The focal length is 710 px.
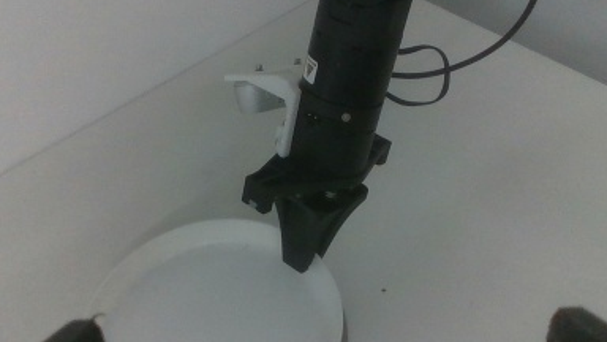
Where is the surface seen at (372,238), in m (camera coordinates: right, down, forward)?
(0.060, 0.059, 0.626)

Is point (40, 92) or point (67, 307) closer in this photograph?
point (67, 307)

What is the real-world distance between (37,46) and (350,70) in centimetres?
35.4

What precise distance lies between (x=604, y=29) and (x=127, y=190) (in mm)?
602

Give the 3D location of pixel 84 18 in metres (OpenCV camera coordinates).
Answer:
(-0.204, -0.142, 0.673)

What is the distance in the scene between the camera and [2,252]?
636mm

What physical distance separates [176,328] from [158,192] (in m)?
0.160

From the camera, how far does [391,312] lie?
0.573 metres

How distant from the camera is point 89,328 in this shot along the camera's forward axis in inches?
4.42

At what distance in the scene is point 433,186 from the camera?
66.8cm

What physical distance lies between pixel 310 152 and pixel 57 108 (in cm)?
34.5

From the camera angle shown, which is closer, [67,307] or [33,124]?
[67,307]

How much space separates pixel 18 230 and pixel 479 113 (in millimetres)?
465

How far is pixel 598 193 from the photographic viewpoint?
2.163 ft

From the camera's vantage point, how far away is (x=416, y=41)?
2.711ft

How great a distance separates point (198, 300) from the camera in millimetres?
589

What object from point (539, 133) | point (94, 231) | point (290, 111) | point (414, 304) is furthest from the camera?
point (539, 133)

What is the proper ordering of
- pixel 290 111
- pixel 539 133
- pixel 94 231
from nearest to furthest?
pixel 290 111 < pixel 94 231 < pixel 539 133

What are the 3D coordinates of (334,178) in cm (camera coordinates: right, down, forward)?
(2.0, 0.5, 46.8)

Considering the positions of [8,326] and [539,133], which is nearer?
[8,326]

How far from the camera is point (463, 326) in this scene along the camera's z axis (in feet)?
1.843

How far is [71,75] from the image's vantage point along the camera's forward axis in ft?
2.275

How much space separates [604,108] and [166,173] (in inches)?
17.77
